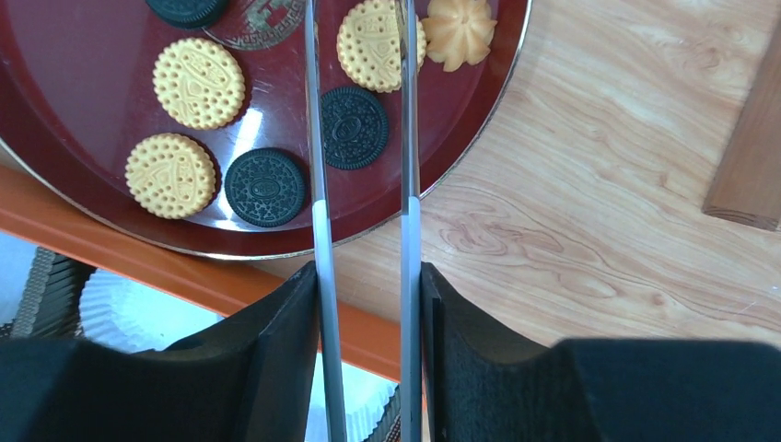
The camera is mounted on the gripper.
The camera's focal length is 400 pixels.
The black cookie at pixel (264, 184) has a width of 1.8 in.
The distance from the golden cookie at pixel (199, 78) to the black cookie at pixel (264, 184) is 2.6 in.
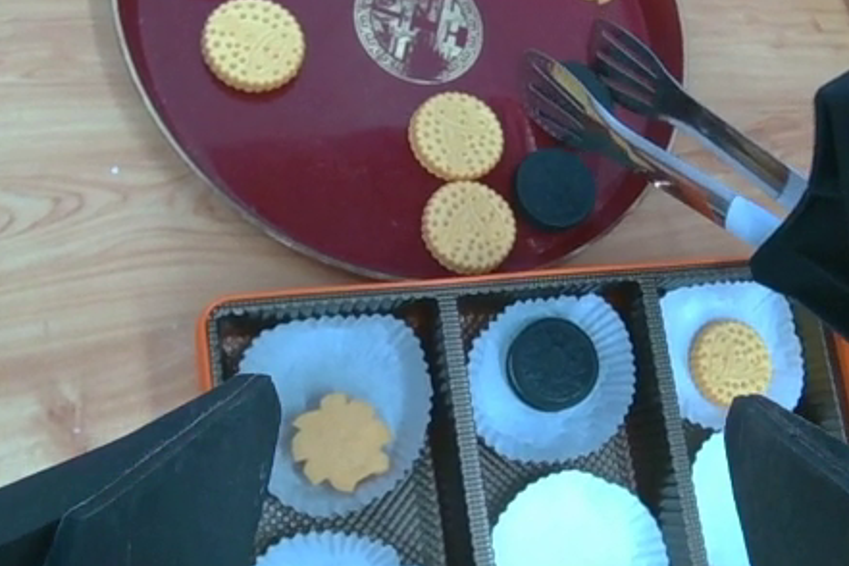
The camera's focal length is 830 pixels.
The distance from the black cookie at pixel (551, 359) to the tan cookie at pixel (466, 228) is 3.1 in.
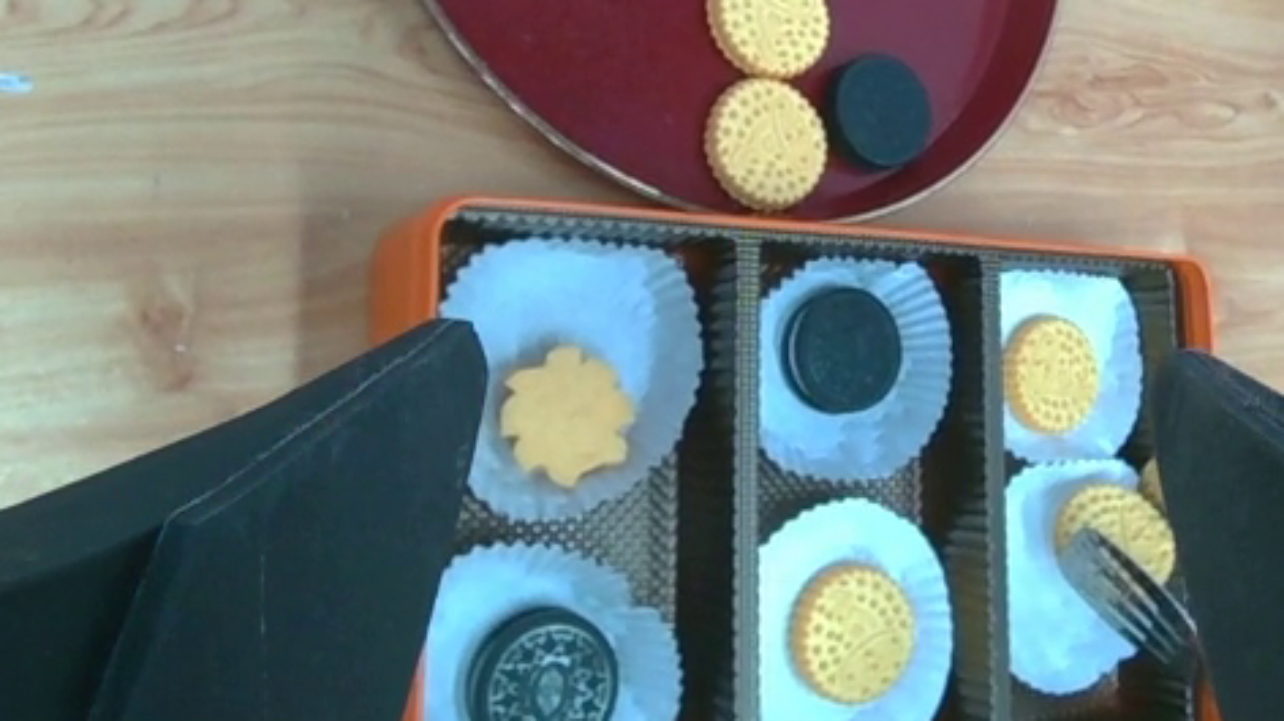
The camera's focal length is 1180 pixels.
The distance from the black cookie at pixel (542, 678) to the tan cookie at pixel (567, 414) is 3.1 in.
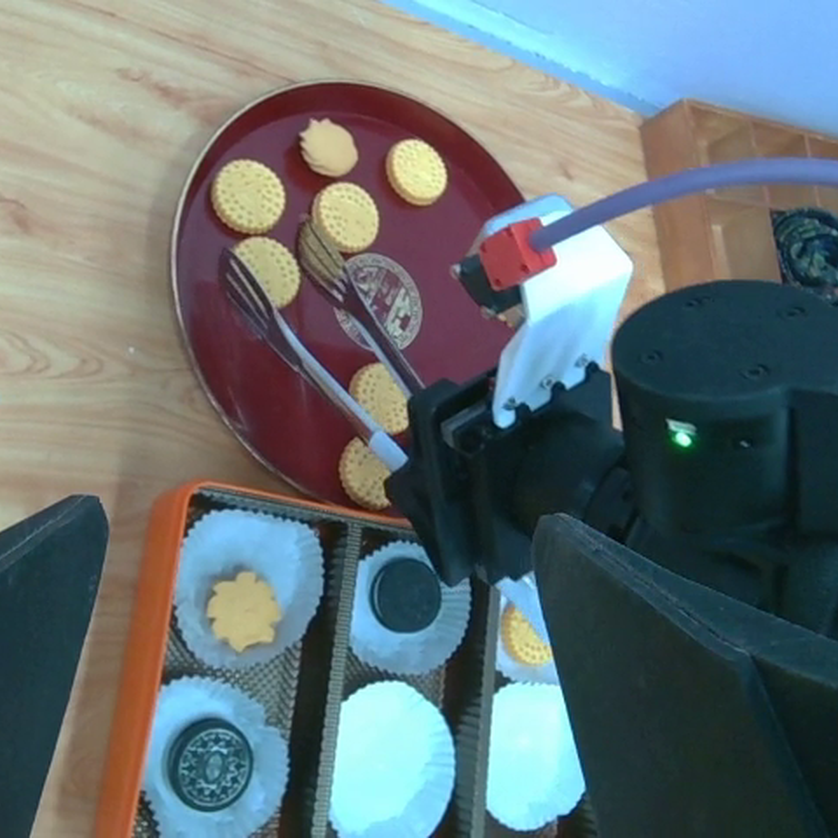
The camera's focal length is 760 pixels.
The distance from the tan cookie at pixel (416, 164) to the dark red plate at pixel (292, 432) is 8.7 in.
